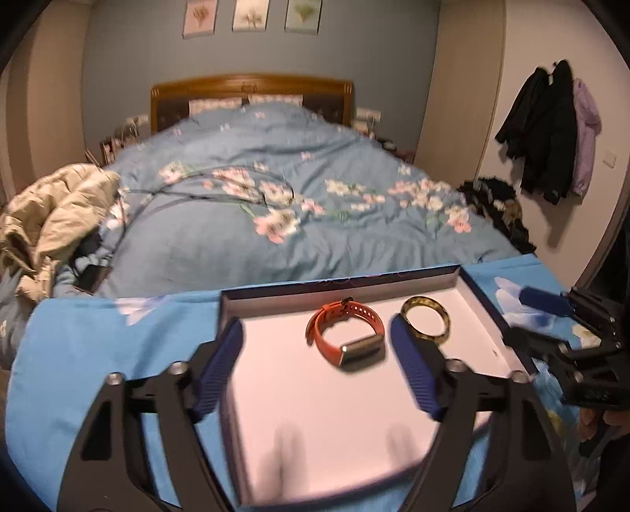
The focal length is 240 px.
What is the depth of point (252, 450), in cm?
12.8
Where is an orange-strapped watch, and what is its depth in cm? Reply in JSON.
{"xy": [355, 351], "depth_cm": 18.4}
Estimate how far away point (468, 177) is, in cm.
170.3
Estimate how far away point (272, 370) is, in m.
0.186
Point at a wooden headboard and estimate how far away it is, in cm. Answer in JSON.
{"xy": [331, 98], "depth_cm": 180.8}
